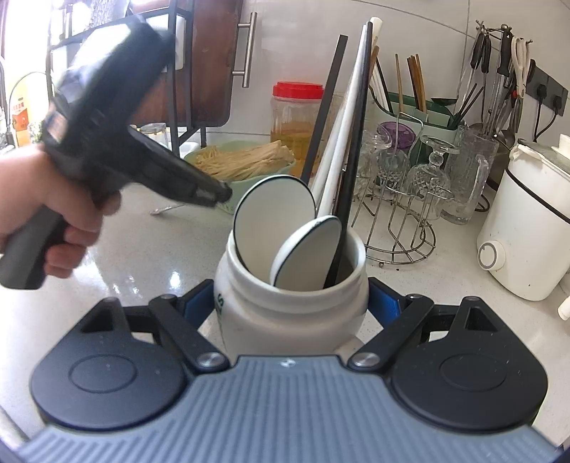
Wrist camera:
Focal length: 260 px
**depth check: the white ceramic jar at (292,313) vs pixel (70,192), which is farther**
pixel (70,192)

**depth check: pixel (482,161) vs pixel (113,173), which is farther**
pixel (482,161)

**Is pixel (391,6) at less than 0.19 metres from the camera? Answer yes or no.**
no

